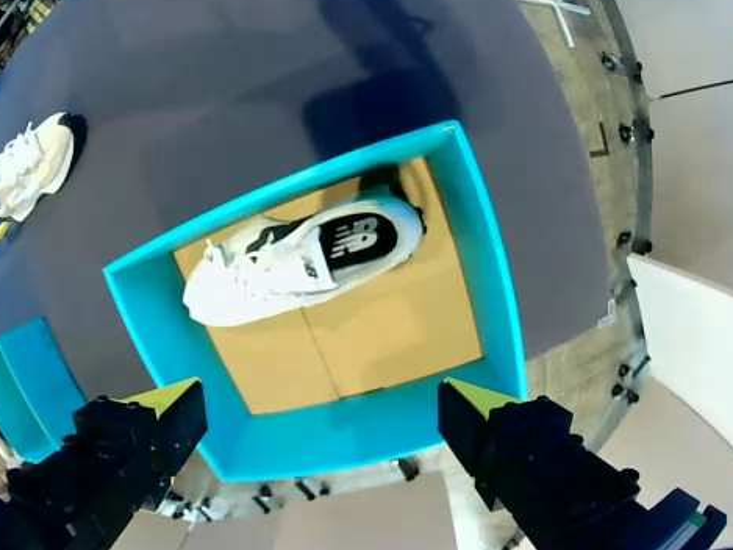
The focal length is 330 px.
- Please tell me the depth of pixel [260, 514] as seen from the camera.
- 1406 millimeters.
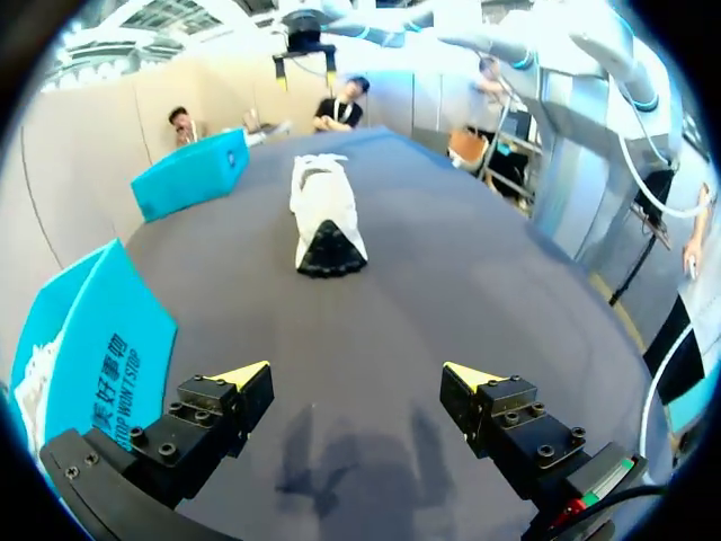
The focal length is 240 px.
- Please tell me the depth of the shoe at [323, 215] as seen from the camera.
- 241 millimeters.
